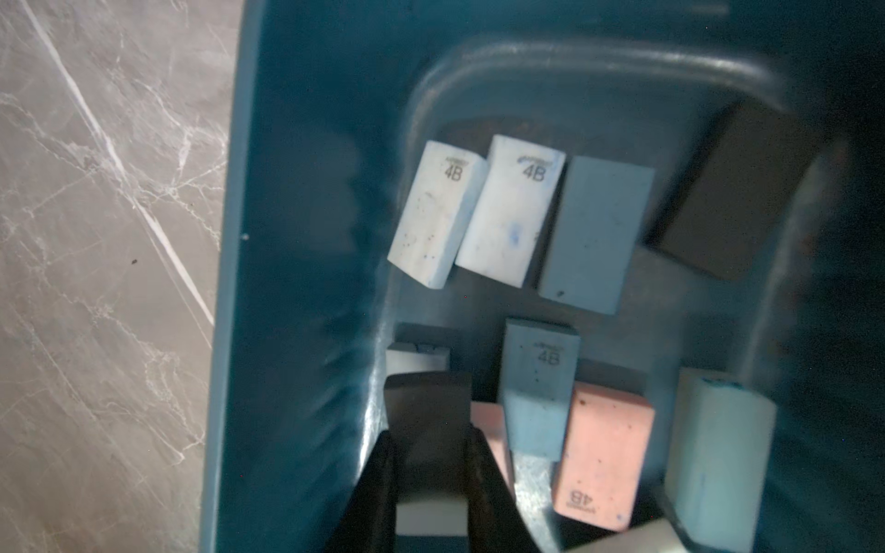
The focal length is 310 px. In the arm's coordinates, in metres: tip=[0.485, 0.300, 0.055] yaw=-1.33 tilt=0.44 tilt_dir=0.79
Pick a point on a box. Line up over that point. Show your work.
Box: pixel (287, 191)
Where the gripper would land: (434, 447)
Offset right in the picture ~ -0.033 m
Offset up in the picture ~ 0.070 m
Picture right, in the arm's axes = (cos(yaw), sin(yaw)) = (cos(-1.33), sin(-1.33)) = (0.238, -0.971)
Picture up, in the arm's axes = (-sin(yaw), cos(yaw)) = (0.971, 0.238)
Move = offset right * picture right + offset up * picture up = -0.033 * (0.238, -0.971) + 0.070 * (0.971, 0.238) = (0.060, 0.049) m
Goal = tip + move = (0.485, 0.300) + (0.060, 0.049) = (0.545, 0.349) m
Distance to move = sqrt(0.060**2 + 0.049**2) = 0.077 m
Lined up before the move (within 0.02 m)? 0.077 >= 0.02, so no
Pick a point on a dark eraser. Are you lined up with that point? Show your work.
Dark eraser: pixel (427, 407)
Where the gripper would land: (434, 447)
Offset right in the picture ~ 0.000 m
Offset up in the picture ~ 0.016 m
Picture right, in the arm's axes = (cos(yaw), sin(yaw)) = (cos(-1.33), sin(-1.33)) = (0.238, -0.971)
Picture up, in the arm's axes = (-sin(yaw), cos(yaw)) = (0.971, 0.238)
Move = offset right * picture right + offset up * picture up = 0.000 * (0.238, -0.971) + 0.016 * (0.971, 0.238) = (0.016, 0.004) m
Goal = tip + move = (0.485, 0.300) + (0.016, 0.004) = (0.501, 0.304) m
Distance to move = sqrt(0.016**2 + 0.004**2) = 0.016 m
Lined up (within 0.02 m)? 0.016 < 0.02, so yes
